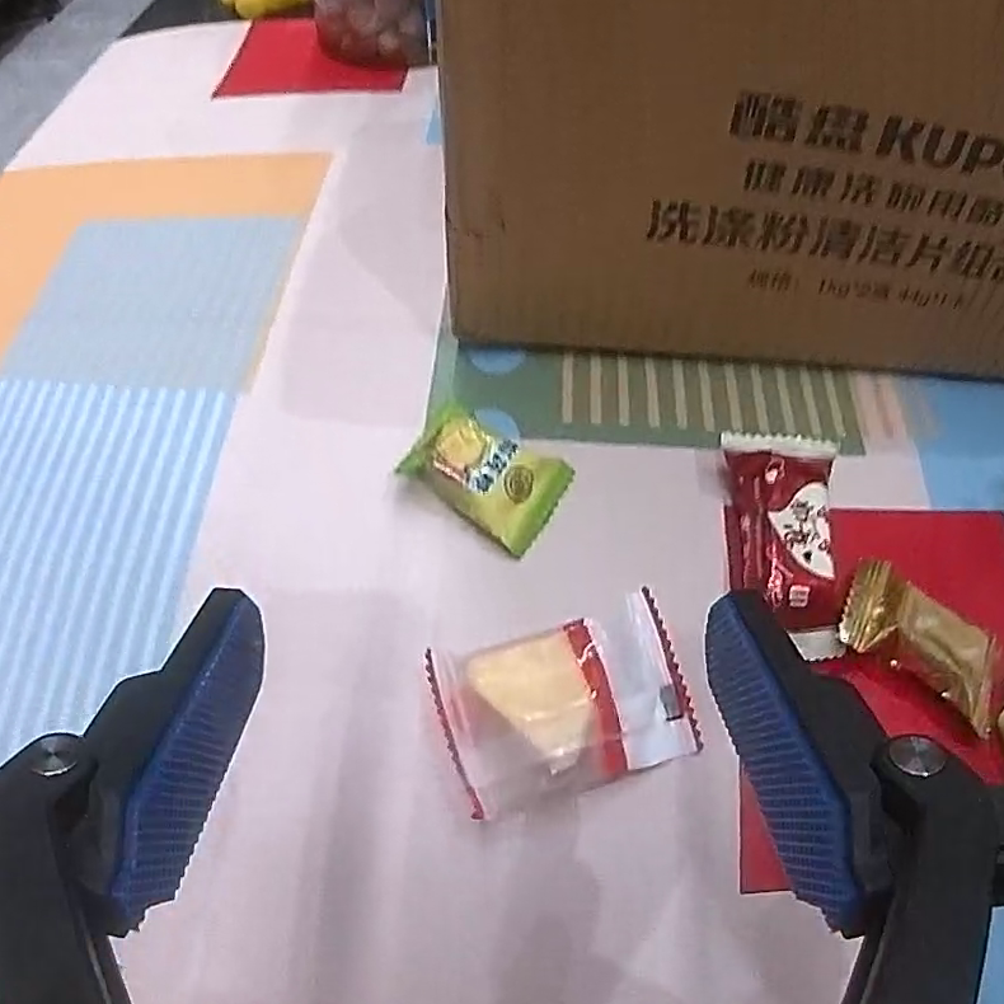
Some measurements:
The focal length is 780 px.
Going by the photo, to move the red packet located at column 786, row 534 to where the yellow cake is, would you go right or left?
=> left
Would the green packet located at column 483, row 477 be narrow enough to fit between fingers spread 1 cm apart?
=> no
Where the green packet located at column 483, row 477 is the reference, is the gold packet located at column 919, row 642 right or left of it in the photo?
=> right
In this photo, would you say the open cardboard box located at column 811, row 108 is down or up from the red packet located at column 786, row 534?
=> up
Which way must the green packet located at column 483, row 477 move to reach the open cardboard box located at column 811, row 108, left or right?
=> right
